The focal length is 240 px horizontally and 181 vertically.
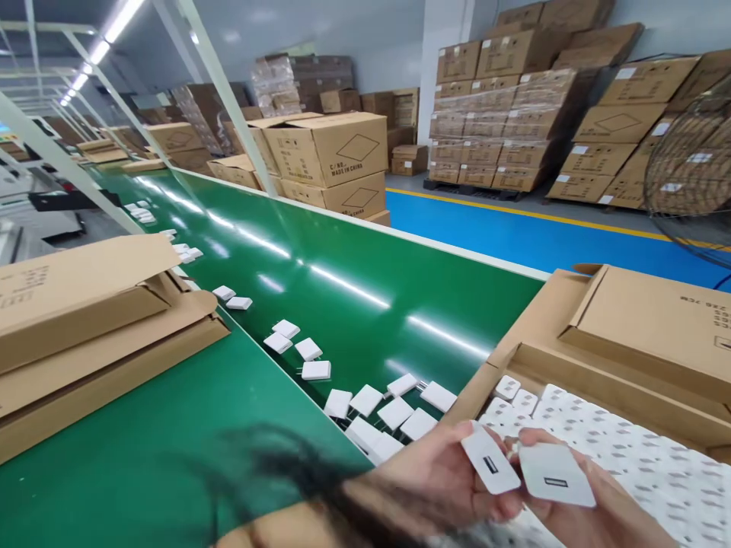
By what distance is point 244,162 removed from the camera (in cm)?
155.4

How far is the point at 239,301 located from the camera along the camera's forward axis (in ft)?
2.064

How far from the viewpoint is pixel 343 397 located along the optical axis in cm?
40.0

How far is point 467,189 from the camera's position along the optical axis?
249.1 cm

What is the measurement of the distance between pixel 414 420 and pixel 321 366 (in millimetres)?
190

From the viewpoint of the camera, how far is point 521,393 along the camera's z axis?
0.342 meters

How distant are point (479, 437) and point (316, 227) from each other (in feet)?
4.153

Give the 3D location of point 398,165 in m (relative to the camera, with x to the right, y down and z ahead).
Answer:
(0.414, -1.831, 3.107)

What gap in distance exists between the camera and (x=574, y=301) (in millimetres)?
510

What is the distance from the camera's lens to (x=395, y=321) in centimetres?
162.6

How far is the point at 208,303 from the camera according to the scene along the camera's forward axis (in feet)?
1.444

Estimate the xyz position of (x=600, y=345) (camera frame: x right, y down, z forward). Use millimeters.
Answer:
(376, 150, 386)

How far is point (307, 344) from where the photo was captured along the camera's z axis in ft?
1.607

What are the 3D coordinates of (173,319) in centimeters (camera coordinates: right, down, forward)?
(-31.8, 9.9, 39.9)

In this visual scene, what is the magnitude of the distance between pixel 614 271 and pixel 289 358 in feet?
2.321

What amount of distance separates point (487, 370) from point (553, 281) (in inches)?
13.14
